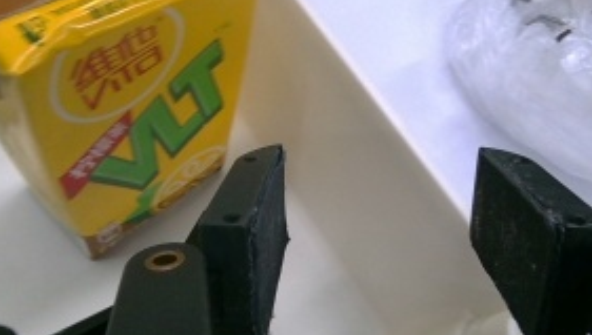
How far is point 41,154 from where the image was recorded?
0.364 ft

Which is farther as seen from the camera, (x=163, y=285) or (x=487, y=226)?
(x=487, y=226)

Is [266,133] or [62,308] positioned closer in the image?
[62,308]

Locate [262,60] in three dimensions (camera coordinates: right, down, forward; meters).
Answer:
(-0.013, -0.042, 0.183)

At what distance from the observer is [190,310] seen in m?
0.06

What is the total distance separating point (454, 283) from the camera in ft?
0.47

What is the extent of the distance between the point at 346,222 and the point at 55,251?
10.9cm

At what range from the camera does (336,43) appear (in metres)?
0.15

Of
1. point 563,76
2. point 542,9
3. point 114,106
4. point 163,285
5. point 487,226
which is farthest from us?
point 542,9

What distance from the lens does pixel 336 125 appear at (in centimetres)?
16.0

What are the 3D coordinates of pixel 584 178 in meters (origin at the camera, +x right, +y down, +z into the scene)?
(0.159, 0.006, 0.238)

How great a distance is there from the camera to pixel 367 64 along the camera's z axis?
0.26 meters

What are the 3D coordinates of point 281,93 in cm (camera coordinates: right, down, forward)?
(-0.5, -2.9, 18.1)

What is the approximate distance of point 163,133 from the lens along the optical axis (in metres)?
0.14

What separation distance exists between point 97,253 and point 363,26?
0.624ft

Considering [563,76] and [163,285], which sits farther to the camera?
[563,76]

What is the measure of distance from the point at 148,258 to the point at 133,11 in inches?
2.23

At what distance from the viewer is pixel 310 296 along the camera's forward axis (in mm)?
189

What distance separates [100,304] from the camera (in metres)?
0.17

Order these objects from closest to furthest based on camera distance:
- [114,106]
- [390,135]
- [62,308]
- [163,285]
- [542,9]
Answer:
[163,285], [114,106], [390,135], [62,308], [542,9]

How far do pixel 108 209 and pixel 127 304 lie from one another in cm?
9.8

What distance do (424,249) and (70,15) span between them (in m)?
0.12

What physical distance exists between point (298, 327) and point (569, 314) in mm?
126
